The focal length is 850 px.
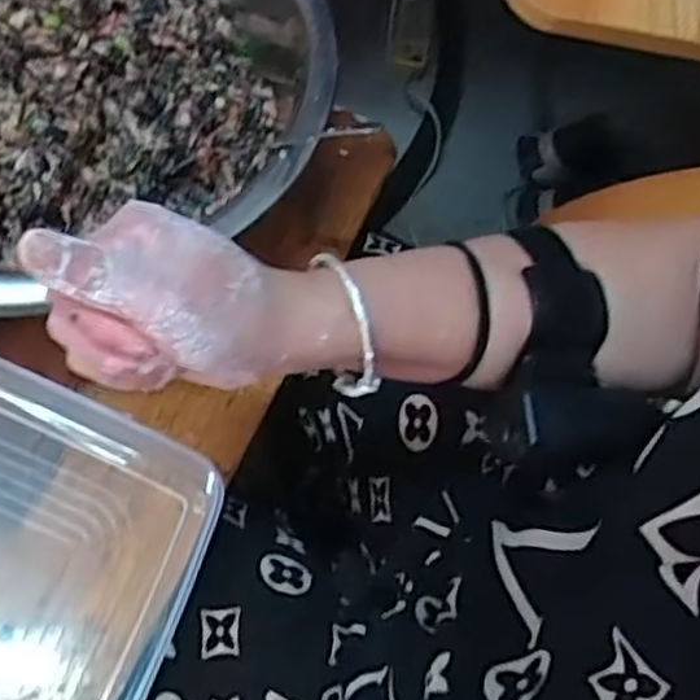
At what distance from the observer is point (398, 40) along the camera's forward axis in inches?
51.74

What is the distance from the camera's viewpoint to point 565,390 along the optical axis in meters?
0.397

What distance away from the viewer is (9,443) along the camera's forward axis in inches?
20.18

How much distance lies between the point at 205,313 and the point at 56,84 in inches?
10.36

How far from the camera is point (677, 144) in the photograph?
108.9cm

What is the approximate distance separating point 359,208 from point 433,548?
252 mm

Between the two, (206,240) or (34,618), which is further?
(34,618)

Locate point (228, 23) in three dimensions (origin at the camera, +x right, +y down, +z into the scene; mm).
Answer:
(-92, -250, 617)

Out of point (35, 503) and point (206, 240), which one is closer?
point (206, 240)

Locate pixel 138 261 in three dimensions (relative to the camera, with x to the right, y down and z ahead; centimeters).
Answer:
(-8.1, -3.4, 31.1)

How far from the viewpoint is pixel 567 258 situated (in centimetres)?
42.1

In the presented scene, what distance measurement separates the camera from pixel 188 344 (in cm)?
31.7

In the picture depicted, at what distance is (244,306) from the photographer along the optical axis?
32.7 cm

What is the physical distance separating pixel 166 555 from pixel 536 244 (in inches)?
10.75

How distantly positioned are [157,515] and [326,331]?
223 mm

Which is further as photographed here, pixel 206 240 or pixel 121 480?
pixel 121 480

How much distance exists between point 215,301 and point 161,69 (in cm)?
27.9

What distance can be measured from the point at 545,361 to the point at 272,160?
0.648 ft

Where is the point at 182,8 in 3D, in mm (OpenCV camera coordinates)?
(-112, -230, 537)

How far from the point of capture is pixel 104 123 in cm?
51.5

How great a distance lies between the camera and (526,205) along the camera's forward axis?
44.14 inches
